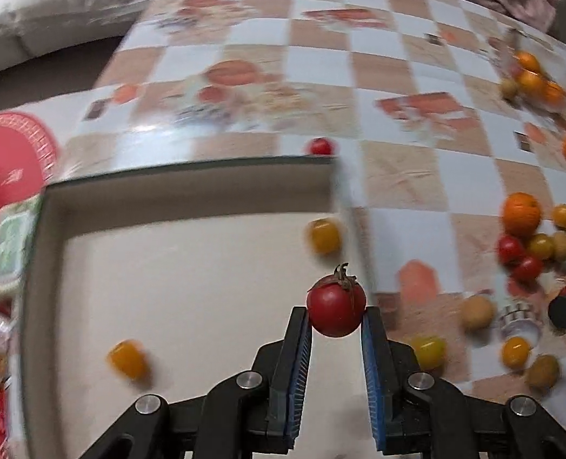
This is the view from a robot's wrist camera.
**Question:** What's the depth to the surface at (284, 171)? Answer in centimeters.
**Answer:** Depth: 21.3 centimeters.

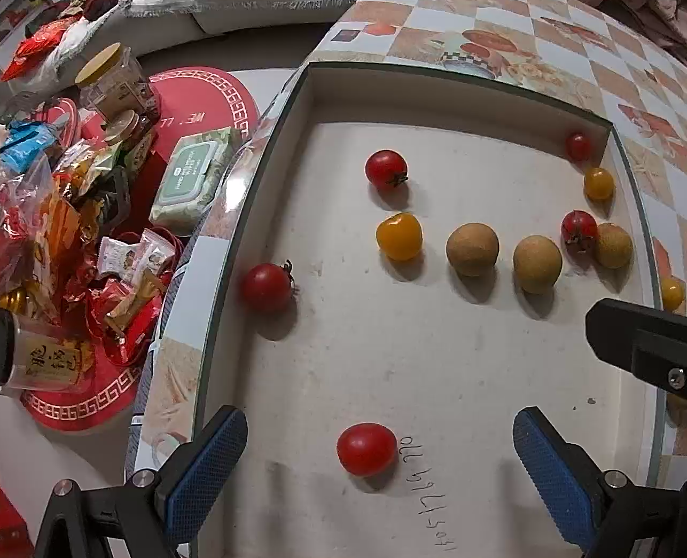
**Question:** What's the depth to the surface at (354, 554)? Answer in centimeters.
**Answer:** Depth: 11.2 centimeters.

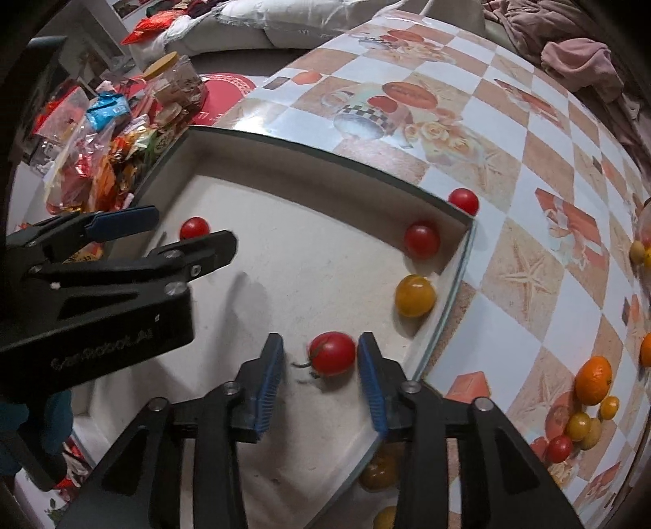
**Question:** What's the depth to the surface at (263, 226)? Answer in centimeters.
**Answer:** Depth: 15.3 centimeters.

